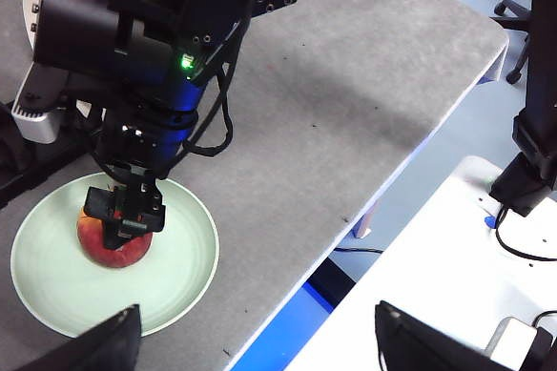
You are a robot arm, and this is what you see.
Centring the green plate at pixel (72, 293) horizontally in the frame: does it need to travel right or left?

Right.

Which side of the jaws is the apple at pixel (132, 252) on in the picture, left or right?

Left.

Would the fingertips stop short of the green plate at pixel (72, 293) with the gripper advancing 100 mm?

Yes.

